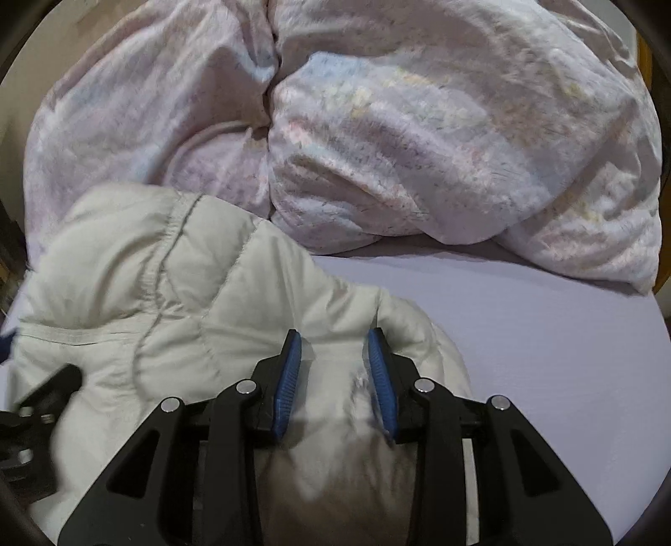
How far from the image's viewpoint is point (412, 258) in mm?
222

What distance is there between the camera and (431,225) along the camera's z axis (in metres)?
0.20

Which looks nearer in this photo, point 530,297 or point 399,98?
point 399,98

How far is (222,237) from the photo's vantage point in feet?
0.37

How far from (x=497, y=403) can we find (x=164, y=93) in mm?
310

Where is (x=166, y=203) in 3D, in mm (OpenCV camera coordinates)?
(-87, -37, 110)

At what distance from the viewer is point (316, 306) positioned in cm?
12.1

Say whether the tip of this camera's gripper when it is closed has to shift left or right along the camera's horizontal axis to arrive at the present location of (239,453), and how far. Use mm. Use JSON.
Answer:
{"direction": "left", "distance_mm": 24}

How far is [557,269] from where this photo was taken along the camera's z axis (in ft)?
0.64

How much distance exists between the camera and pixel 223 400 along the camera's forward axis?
66mm

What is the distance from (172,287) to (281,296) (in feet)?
0.17

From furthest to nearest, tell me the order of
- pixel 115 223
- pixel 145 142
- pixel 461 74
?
1. pixel 145 142
2. pixel 461 74
3. pixel 115 223

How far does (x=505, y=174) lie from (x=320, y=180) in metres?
0.14

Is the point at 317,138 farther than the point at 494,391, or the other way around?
the point at 317,138

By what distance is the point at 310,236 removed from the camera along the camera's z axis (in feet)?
0.68

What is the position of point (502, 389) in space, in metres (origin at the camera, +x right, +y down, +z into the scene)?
(0.112, 0.076, 0.136)

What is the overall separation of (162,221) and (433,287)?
19.2 cm

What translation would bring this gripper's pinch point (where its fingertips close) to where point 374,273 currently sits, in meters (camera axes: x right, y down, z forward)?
(0.031, -0.039, 0.083)

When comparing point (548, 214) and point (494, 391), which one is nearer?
point (494, 391)

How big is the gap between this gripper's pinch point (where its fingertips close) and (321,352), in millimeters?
16

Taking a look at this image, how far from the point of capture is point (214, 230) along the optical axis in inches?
4.41

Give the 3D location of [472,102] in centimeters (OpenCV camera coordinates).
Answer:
(10.3, -12.9, 14.2)

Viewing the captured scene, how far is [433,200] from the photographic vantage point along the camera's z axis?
18.1cm

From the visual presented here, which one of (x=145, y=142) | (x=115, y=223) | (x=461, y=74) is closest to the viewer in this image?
(x=115, y=223)

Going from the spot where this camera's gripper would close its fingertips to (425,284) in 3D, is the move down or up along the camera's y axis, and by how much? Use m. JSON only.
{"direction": "up", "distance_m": 0.029}

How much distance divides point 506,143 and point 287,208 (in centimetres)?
18.4

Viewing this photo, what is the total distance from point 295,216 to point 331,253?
0.154 ft
